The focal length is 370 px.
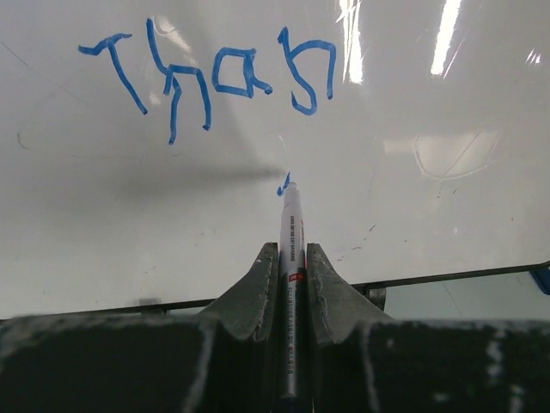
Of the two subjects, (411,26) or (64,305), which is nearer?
(411,26)

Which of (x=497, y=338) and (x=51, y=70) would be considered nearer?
(x=497, y=338)

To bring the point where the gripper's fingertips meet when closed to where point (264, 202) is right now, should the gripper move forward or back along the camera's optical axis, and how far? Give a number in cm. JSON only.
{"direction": "forward", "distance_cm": 7.8}

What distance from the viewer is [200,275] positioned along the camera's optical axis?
0.823 feet

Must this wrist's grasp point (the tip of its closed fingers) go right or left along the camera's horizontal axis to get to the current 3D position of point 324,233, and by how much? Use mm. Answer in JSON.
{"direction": "right", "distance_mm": 24}

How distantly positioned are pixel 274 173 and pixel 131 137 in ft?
0.26

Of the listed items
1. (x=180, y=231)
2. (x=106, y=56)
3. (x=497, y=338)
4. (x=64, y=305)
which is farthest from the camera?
(x=64, y=305)

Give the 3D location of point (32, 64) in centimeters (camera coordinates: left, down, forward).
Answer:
(11.5, -6.7, 18.2)

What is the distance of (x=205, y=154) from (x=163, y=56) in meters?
0.05

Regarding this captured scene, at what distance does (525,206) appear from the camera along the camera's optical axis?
24.3cm

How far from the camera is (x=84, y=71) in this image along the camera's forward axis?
0.18m

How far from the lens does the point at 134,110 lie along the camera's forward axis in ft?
0.64

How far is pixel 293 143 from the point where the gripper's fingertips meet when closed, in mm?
82

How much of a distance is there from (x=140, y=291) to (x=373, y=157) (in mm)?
176

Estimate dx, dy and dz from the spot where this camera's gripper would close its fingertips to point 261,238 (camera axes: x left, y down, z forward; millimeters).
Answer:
(17, 2, 91)

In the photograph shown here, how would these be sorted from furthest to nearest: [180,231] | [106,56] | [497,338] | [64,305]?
1. [64,305]
2. [180,231]
3. [106,56]
4. [497,338]

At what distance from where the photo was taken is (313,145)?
21.2cm

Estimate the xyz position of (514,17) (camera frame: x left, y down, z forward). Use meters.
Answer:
(-0.127, -0.100, 0.186)

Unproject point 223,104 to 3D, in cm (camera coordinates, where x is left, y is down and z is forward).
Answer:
(2.7, -5.4, 19.7)

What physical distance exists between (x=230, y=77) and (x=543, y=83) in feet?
0.59

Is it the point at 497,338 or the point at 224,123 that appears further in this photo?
the point at 224,123

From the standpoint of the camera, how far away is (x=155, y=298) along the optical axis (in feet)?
0.84

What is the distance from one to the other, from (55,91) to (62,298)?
137 mm

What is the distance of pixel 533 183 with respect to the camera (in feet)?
0.77

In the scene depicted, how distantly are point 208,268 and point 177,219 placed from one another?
4.1 centimetres

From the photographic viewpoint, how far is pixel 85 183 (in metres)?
0.21

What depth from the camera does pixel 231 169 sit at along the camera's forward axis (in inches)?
8.48
